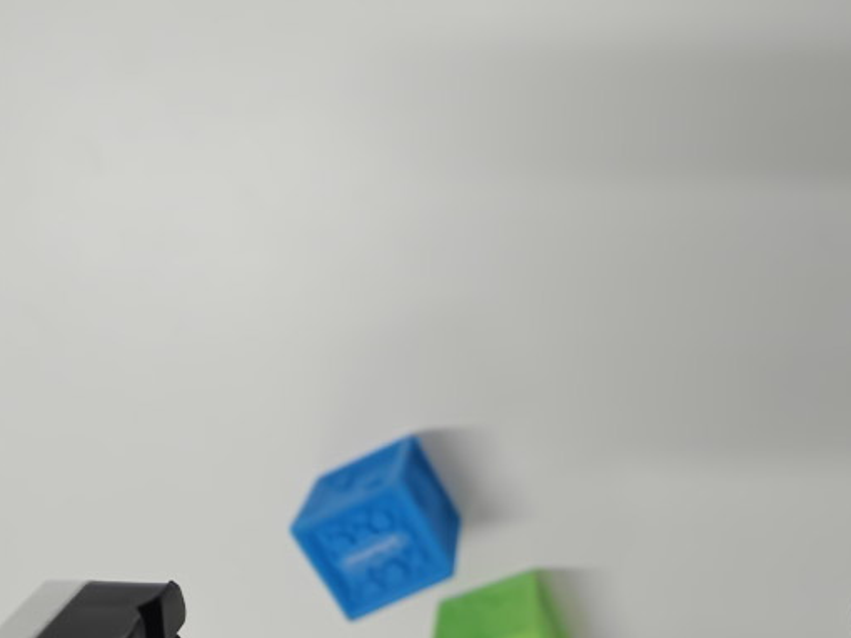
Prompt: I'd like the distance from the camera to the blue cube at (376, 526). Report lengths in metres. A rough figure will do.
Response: I'd estimate 0.37 m.

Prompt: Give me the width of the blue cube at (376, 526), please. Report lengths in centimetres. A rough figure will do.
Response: About 7 cm, judging by the image.

